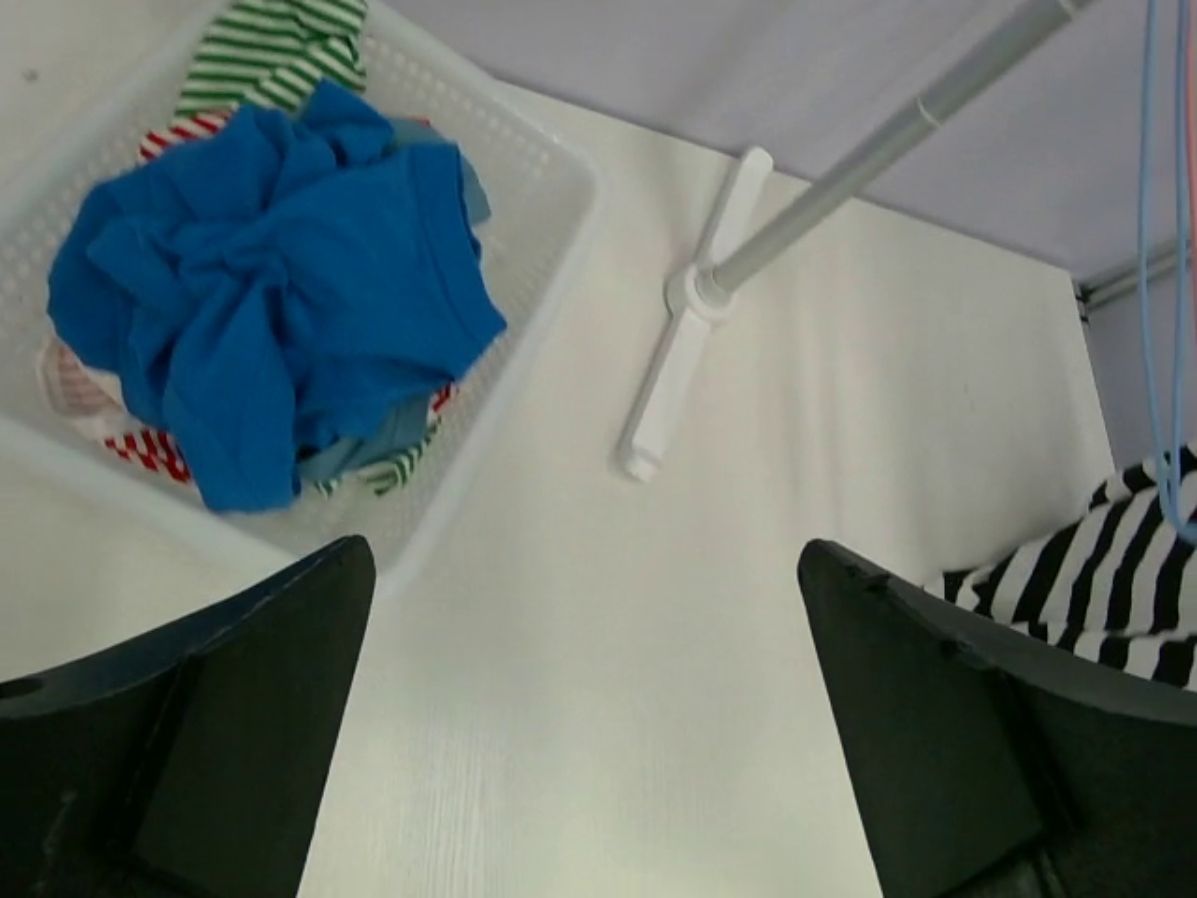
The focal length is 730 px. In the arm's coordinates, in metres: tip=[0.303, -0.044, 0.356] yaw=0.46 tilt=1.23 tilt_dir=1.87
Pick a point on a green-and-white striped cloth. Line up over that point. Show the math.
Green-and-white striped cloth: at (281, 49)
Spot straight below the gripper: (369, 655)
Gap right in the image ≈ -0.099 m
Gap up in the image ≈ 0.319 m
Image right, in the arm's axes = (cos(yaw), sin(yaw)) = (cos(0.46), sin(0.46)) = (0.896, 0.444)
Image up, in the arm's axes = (-sin(yaw), cos(yaw)) = (-0.444, 0.896)
Move = gap right · image right + gap up · image up = -0.099 · (0.896, 0.444) + 0.319 · (-0.444, 0.896) = (-0.230, 0.242) m
Goal = tip + move = (0.303, -0.044) + (-0.230, 0.242) = (0.073, 0.198) m
Length of the move = √((-0.230)² + 0.242²) = 0.334 m
Lined up before the move (within 0.02 m)? 0.334 ≥ 0.02, so no
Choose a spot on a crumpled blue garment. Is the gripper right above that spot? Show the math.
Crumpled blue garment: at (264, 300)
Spot straight below the gripper: (369, 655)
Gap right in the image ≈ -0.084 m
Gap up in the image ≈ 0.158 m
Image right, in the arm's axes = (cos(yaw), sin(yaw)) = (cos(0.46), sin(0.46)) = (0.896, 0.444)
Image up, in the arm's axes = (-sin(yaw), cos(yaw)) = (-0.444, 0.896)
Move = gap right · image right + gap up · image up = -0.084 · (0.896, 0.444) + 0.158 · (-0.444, 0.896) = (-0.145, 0.104) m
Goal = tip + move = (0.303, -0.044) + (-0.145, 0.104) = (0.158, 0.060) m
Length of the move = √((-0.145)² + 0.104²) = 0.178 m
Lined up (within 0.02 m)? 0.178 ≥ 0.02, so no
